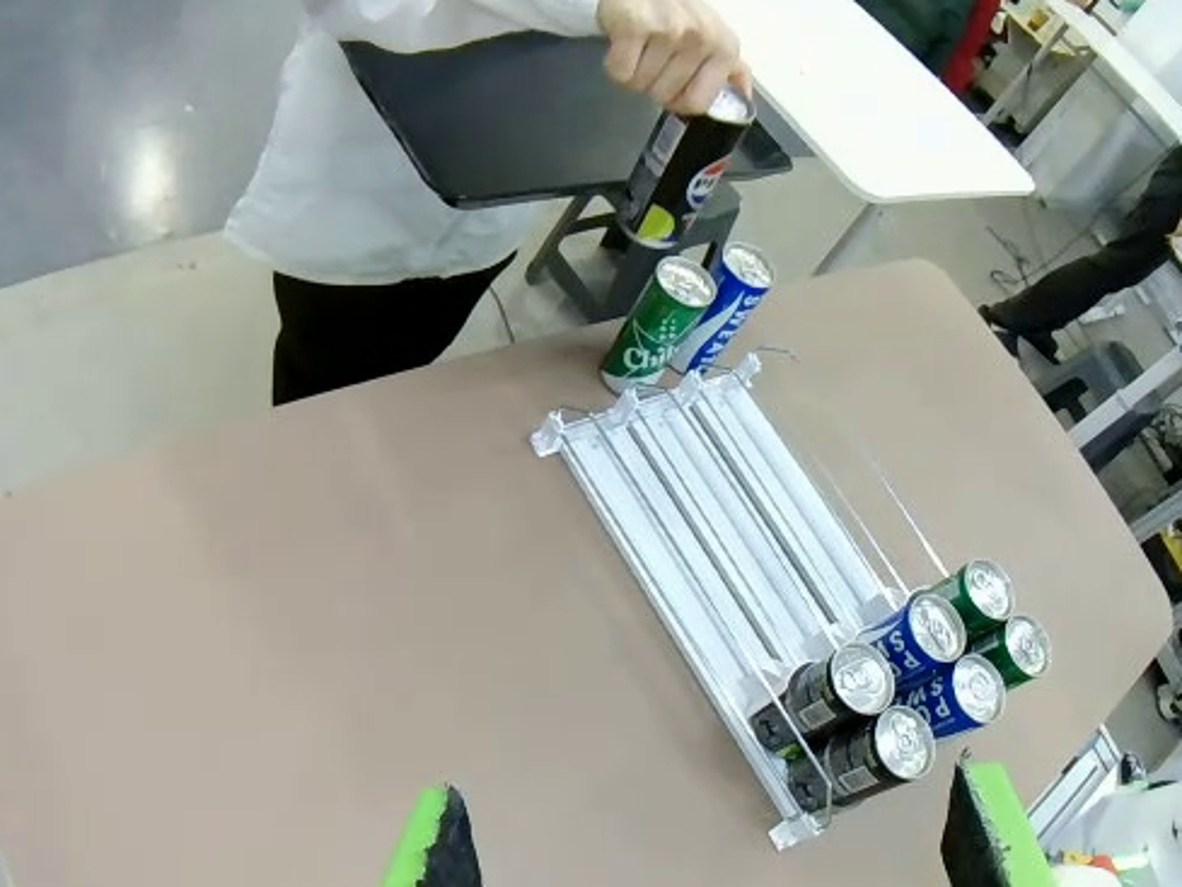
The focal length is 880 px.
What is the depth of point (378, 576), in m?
0.599
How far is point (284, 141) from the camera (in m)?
0.694
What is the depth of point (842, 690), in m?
0.562
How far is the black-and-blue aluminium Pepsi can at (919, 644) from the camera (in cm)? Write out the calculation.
Real size ~ 5.2 cm
Edge pixels: (896, 612), (938, 671)
Size in the image = sqrt((938 - 896)**2 + (671 - 612)**2) = 72 px
Distance from the camera = focal length * real size / size in the image = 880 * 5.2 / 72 = 63.6 cm
